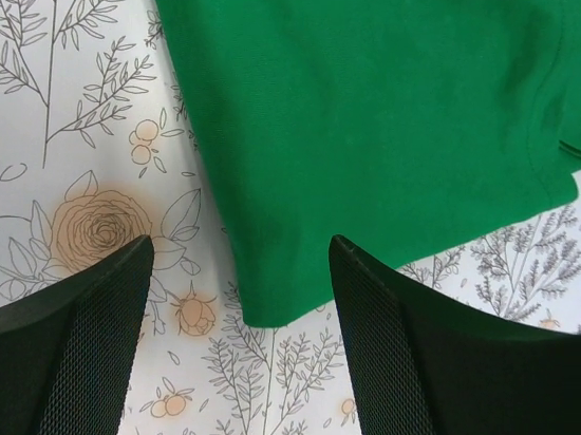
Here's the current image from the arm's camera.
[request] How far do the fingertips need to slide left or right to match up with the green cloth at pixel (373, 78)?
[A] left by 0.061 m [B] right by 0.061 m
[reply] [B] right by 0.061 m
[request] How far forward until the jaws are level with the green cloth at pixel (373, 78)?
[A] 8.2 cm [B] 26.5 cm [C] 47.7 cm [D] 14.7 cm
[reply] [A] 8.2 cm
